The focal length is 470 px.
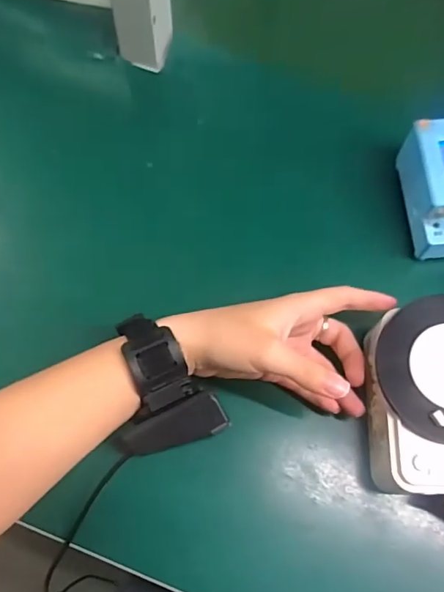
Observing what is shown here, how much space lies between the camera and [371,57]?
2.403 ft

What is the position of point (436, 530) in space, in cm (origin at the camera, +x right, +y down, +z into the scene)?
(16.2, 18.3, 33.5)

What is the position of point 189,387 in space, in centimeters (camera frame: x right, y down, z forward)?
(-2.4, 6.9, 31.9)

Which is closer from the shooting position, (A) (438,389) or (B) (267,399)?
(A) (438,389)

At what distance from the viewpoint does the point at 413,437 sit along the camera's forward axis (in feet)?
0.959

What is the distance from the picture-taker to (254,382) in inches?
13.72

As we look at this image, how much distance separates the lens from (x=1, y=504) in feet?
0.948

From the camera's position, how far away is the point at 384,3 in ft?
2.316

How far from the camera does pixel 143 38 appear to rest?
1.497 feet

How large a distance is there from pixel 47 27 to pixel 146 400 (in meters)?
0.874

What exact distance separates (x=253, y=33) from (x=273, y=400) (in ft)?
2.249

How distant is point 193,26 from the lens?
34.33 inches

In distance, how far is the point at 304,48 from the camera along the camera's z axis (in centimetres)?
79.8

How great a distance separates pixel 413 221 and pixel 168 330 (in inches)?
8.90

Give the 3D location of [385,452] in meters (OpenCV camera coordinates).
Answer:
(0.107, 0.108, 0.300)

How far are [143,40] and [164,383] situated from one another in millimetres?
315

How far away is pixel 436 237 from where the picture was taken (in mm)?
377

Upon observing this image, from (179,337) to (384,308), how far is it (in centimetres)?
15.2

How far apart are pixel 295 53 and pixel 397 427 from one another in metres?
0.678
